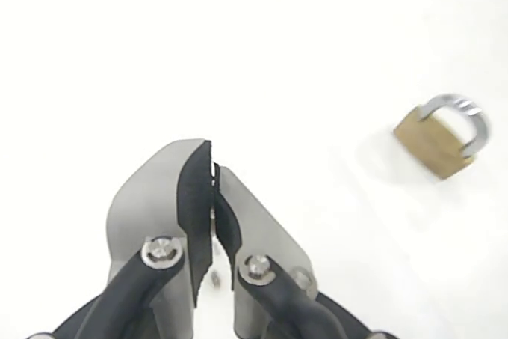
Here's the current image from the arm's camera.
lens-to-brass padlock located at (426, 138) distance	21.2 centimetres.
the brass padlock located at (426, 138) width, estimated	4.0 centimetres.
